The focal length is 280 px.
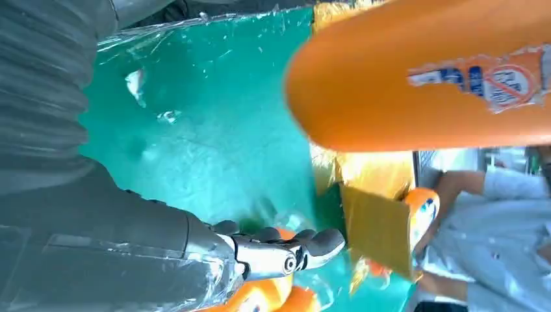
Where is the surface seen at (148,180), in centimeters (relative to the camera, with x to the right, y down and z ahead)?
(-11.3, 2.0, 24.9)

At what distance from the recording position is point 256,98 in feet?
1.077

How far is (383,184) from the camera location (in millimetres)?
577

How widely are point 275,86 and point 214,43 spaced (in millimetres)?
95

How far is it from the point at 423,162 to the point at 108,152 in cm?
73.8

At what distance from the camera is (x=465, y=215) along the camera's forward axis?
825mm

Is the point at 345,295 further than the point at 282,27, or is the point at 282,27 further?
the point at 345,295

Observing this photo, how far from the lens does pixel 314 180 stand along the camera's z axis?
16.88 inches

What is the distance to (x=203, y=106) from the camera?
0.918ft

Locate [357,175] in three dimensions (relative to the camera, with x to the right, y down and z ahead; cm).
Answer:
(14.4, 3.1, 49.5)

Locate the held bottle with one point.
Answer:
(423, 78)

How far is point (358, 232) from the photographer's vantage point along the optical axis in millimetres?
469

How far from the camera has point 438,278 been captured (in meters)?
0.932

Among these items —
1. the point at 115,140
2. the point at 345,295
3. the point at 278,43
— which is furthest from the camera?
the point at 345,295

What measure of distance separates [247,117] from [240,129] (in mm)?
16

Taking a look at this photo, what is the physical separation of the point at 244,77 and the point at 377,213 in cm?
27.6

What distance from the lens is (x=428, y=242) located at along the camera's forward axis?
3.011 feet

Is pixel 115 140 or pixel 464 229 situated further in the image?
pixel 464 229
